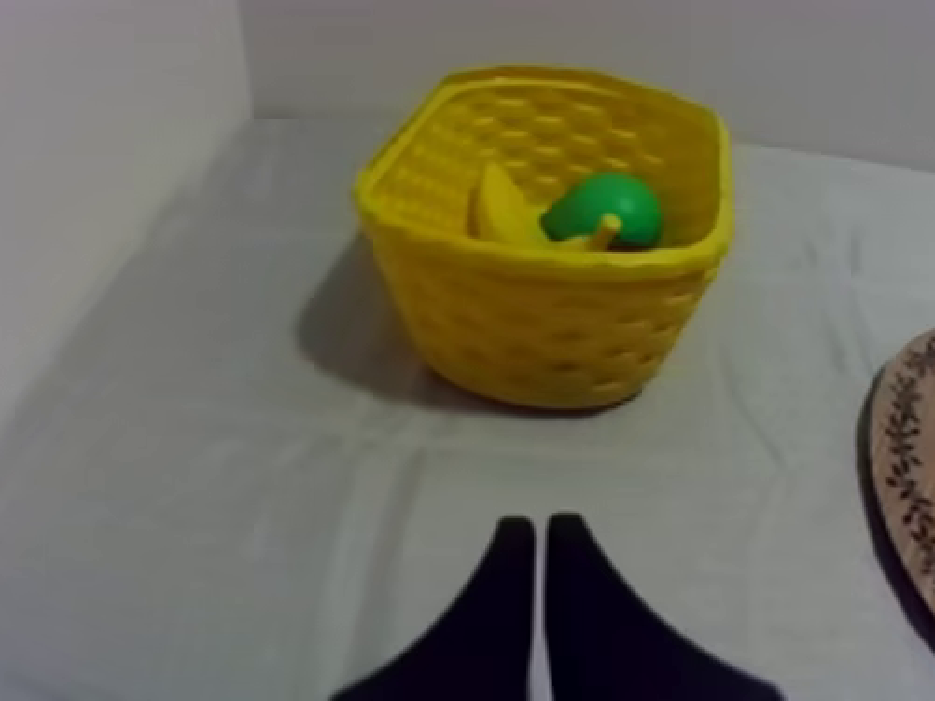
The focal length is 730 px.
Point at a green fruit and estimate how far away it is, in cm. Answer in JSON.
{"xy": [611, 192], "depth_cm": 44.3}
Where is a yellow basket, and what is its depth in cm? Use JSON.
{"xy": [542, 325], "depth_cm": 32.7}
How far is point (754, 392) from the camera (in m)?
0.40
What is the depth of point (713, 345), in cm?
43.2
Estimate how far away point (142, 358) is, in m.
0.42
